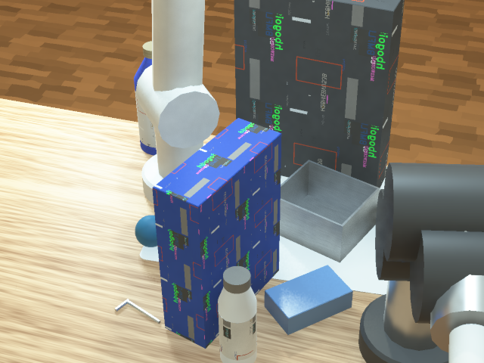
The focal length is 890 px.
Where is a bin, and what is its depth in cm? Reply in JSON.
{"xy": [329, 203], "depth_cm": 125.5}
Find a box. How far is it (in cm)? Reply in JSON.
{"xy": [218, 224], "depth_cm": 96.7}
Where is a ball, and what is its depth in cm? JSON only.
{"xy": [147, 231], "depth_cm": 116.3}
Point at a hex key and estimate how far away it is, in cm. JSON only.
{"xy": [138, 308], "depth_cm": 109.6}
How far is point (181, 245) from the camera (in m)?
0.97
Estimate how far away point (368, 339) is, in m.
1.01
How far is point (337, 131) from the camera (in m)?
1.23
